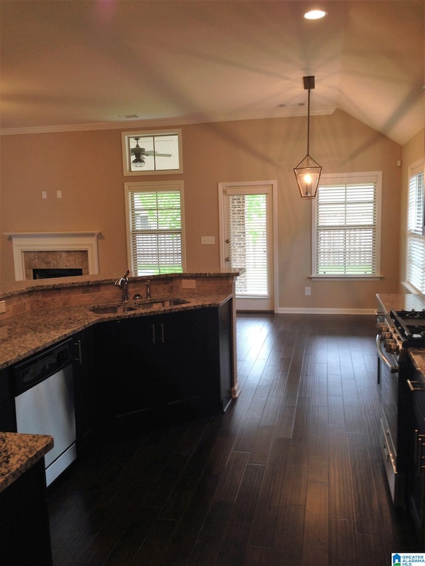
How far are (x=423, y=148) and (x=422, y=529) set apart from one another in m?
4.44

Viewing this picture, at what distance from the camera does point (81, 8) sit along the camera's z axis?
126 inches

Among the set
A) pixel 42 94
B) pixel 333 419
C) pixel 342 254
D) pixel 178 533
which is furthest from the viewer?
pixel 342 254

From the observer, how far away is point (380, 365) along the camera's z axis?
3.00 metres

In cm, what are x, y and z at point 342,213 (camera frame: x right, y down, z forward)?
(197, -105, 688)

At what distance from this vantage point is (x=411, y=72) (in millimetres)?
3893

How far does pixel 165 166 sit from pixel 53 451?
551 centimetres

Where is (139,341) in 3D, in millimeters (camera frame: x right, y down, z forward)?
(-514, 409, 3168)

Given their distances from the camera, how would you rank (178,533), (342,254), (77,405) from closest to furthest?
1. (178,533)
2. (77,405)
3. (342,254)

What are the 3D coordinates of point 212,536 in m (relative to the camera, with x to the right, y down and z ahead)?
(0.00, 1.19, 2.12)

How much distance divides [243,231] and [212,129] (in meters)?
1.65

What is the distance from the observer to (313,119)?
674 cm

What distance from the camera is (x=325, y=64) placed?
182 inches

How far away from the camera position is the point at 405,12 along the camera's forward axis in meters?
3.05

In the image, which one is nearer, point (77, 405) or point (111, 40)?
point (77, 405)

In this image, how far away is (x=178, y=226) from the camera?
24.1ft

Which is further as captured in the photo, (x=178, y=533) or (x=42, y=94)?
(x=42, y=94)

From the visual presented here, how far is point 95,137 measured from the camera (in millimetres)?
7281

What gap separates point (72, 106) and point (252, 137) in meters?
2.64

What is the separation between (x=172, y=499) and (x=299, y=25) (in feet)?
11.6

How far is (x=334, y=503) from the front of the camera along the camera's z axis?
236cm

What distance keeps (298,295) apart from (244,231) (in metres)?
1.33

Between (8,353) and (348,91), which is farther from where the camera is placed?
(348,91)
